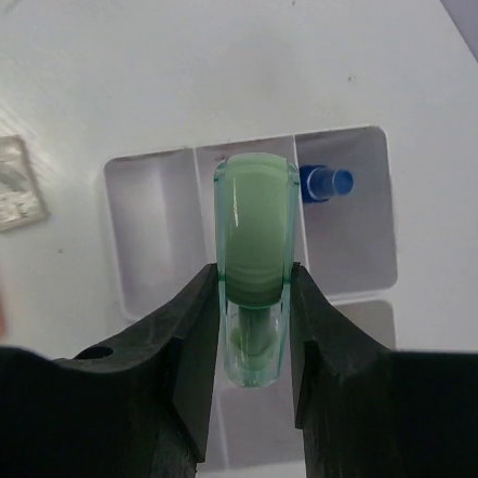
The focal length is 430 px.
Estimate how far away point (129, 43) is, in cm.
29.7
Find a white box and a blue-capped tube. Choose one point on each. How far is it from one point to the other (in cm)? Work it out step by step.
White box: at (137, 244), depth ≈ 30.4 cm
Blue-capped tube: at (324, 183), depth ≈ 23.1 cm
Difference in the image plane ≈ 13.1 cm
Depth difference = 30.4 - 23.1 = 7.3 cm
Straight-line distance = √(difference in the image plane² + depth difference²) = √(13.1² + 7.3²) = 15.0 cm
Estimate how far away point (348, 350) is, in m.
0.075
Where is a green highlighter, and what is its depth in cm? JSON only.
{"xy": [254, 223], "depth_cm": 13.2}
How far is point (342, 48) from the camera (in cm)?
37.8
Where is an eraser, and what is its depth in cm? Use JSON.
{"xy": [8, 182], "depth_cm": 25.6}
